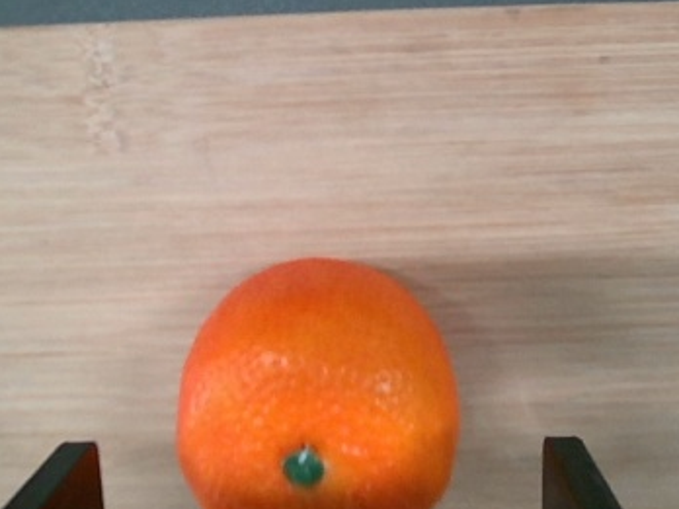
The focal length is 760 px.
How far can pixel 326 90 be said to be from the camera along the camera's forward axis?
0.20 metres

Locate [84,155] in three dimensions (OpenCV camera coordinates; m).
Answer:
(-0.070, -0.028, 0.210)

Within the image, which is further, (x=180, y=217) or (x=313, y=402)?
(x=180, y=217)

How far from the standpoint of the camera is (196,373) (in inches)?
6.88

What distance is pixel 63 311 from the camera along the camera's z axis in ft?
0.72

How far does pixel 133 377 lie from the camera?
223mm

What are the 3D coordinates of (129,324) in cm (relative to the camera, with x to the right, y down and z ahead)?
(-5.9, 2.0, 22.0)

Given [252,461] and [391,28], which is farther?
[391,28]

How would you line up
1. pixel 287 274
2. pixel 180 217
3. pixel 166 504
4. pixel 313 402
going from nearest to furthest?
1. pixel 313 402
2. pixel 287 274
3. pixel 180 217
4. pixel 166 504

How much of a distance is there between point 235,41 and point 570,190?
99mm

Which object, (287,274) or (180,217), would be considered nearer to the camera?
(287,274)

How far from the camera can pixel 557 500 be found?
0.463ft

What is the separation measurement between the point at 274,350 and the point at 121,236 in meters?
0.07

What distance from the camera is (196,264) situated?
21.4 centimetres

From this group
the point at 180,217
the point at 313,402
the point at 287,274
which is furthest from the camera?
the point at 180,217

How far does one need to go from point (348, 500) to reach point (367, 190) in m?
0.08

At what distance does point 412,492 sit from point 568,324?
0.07 metres

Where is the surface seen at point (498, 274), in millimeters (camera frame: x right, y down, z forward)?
(44, 5, 208)

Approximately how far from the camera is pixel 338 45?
0.20 meters

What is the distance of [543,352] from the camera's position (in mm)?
212

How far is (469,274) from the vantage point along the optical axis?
20.9cm

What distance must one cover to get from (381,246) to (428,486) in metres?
0.07

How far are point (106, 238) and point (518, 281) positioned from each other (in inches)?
4.54
